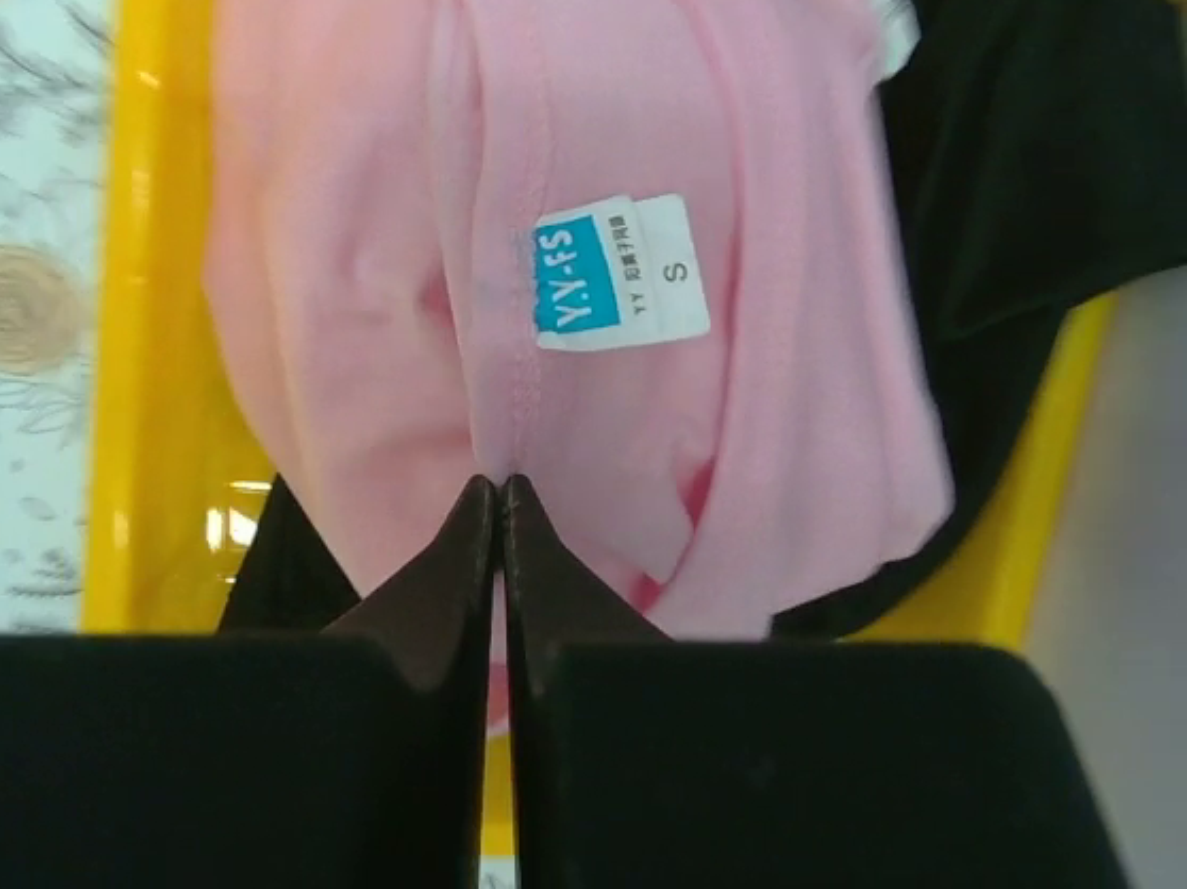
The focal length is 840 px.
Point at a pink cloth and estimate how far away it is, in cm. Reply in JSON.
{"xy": [466, 54], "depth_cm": 17.2}
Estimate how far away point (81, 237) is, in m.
0.24
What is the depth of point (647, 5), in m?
0.18
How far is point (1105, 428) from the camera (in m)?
0.21
